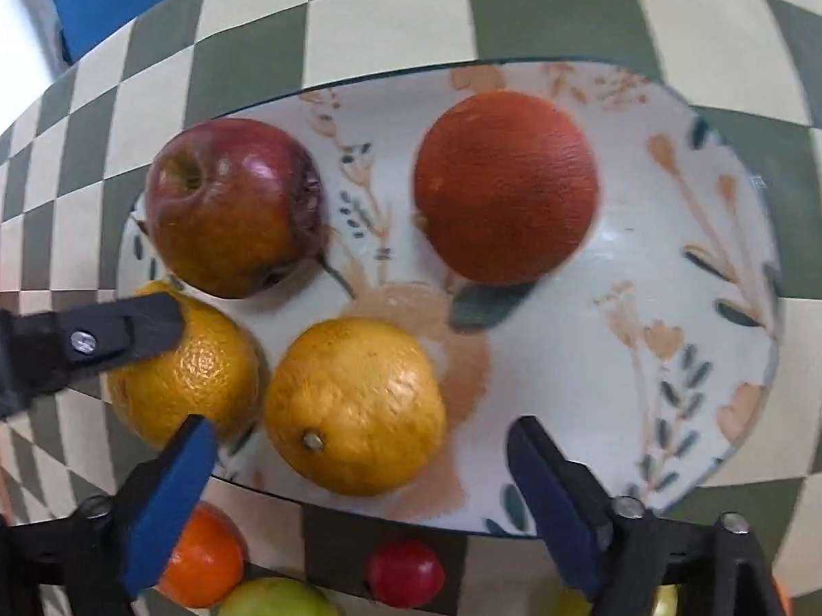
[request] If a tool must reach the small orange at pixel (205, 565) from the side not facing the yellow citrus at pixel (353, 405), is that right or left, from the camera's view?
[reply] left
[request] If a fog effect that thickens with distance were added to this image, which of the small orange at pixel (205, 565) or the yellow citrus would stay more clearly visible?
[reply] the yellow citrus
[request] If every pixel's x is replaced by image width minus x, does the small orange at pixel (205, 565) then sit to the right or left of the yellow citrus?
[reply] right
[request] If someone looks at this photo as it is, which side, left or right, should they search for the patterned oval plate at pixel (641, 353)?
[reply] right
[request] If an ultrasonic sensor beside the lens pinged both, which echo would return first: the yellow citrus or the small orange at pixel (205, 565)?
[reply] the yellow citrus
